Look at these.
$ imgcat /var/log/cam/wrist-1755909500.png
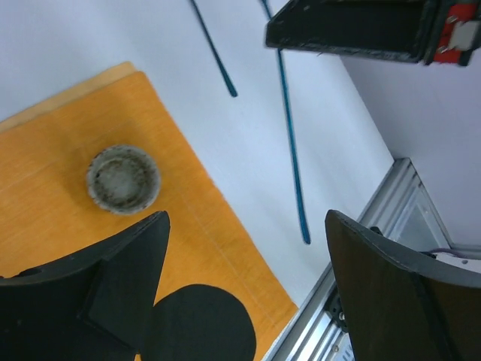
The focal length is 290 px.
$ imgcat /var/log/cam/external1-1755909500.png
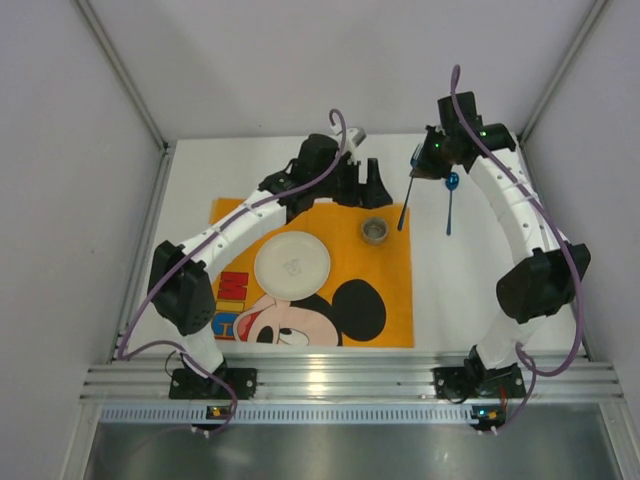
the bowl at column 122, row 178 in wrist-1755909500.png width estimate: 7.1 cm
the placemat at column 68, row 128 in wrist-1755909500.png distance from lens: 30.4 cm
